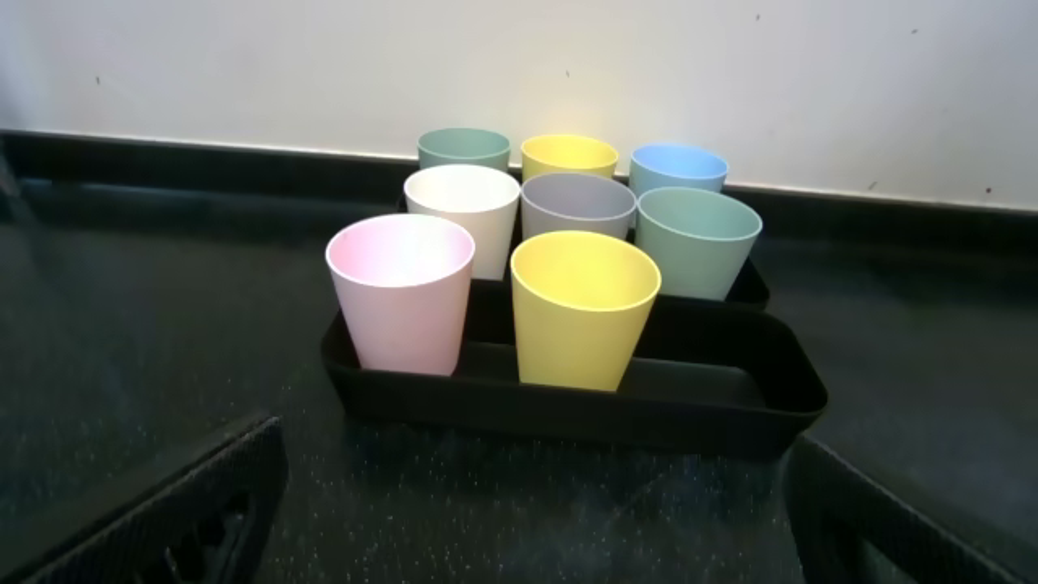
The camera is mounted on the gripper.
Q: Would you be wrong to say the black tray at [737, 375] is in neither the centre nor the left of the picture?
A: No.
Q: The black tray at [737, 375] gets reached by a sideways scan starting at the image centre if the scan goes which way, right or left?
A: Right.
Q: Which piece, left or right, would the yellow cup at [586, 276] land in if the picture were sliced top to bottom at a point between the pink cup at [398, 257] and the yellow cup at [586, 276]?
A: Right.
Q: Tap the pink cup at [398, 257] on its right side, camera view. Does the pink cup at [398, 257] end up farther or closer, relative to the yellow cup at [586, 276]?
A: Farther.
